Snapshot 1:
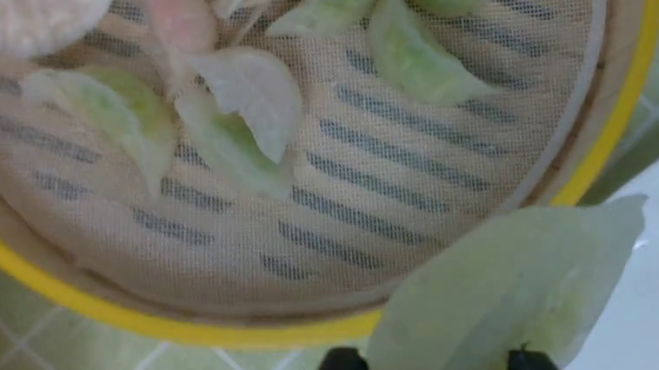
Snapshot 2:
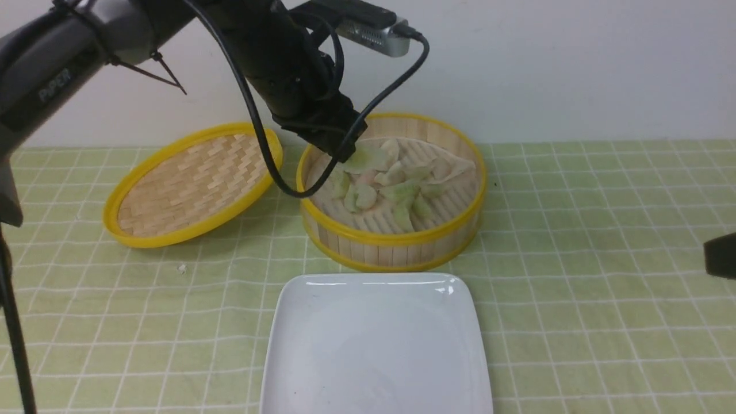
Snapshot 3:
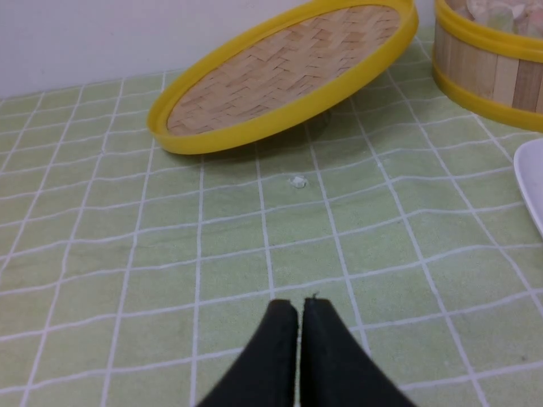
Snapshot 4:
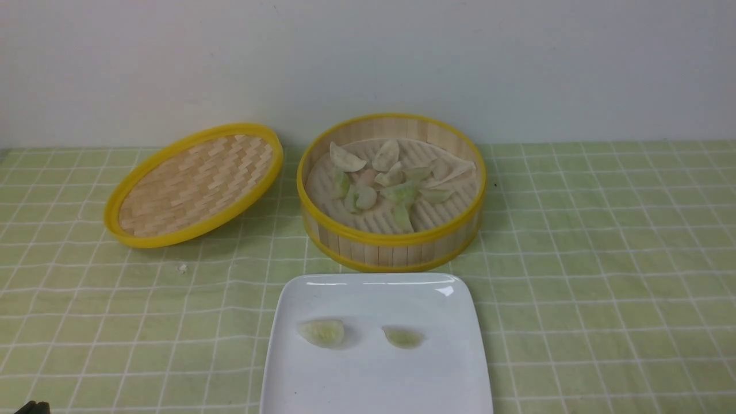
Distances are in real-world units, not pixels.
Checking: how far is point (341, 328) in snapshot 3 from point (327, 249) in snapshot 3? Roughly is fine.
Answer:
~0.24 metres
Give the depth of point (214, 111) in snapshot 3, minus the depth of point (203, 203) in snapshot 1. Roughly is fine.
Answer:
0.23 metres
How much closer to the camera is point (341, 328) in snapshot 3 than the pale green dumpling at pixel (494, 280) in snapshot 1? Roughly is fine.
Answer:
0.03 metres
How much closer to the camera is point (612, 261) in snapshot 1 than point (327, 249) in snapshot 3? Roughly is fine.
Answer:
0.20 metres
